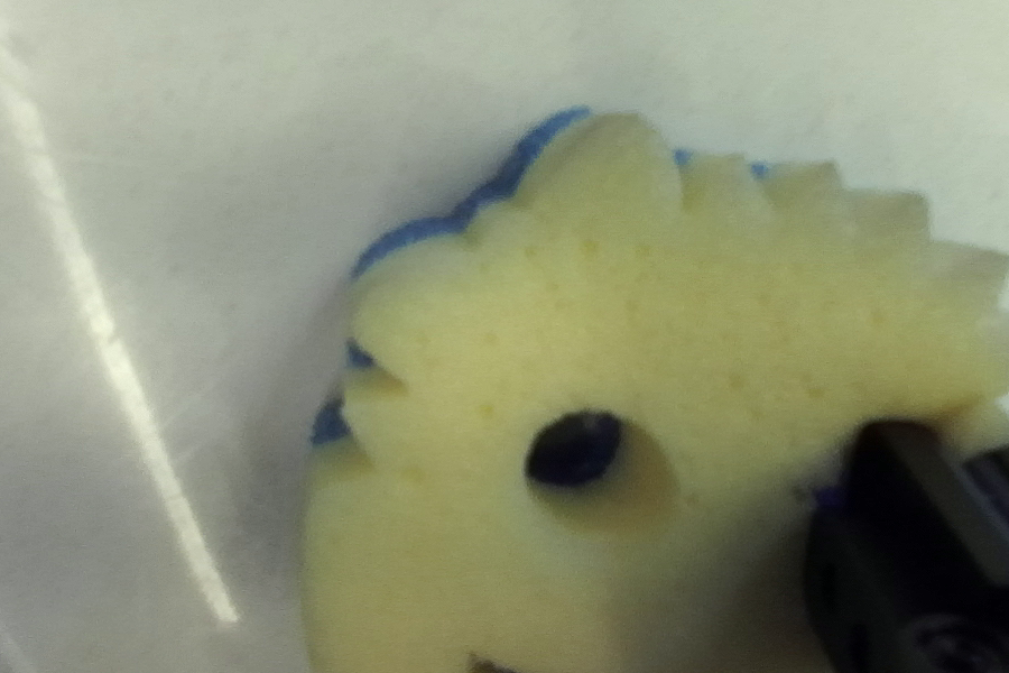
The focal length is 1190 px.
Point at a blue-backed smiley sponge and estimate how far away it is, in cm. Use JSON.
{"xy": [637, 332], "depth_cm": 14.2}
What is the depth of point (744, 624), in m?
0.157
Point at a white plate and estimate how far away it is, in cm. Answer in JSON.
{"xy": [62, 109], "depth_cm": 16.1}
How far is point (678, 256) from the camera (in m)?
0.138
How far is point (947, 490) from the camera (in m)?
0.131
